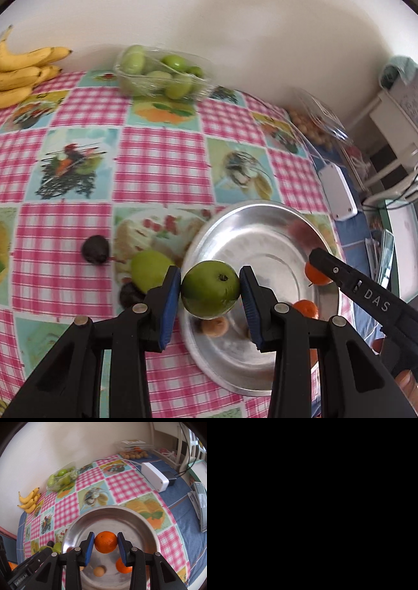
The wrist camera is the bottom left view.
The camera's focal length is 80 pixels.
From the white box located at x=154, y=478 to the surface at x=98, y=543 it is 9 inches.
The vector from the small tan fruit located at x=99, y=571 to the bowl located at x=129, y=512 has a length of 6 inches.
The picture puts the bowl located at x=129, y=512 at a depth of 7 inches.
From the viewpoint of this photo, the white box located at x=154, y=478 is 8 inches away.
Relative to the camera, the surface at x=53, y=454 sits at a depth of 11 inches.
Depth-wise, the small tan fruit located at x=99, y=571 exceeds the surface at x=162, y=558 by 3 inches.
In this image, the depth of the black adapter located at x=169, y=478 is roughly 7 inches.
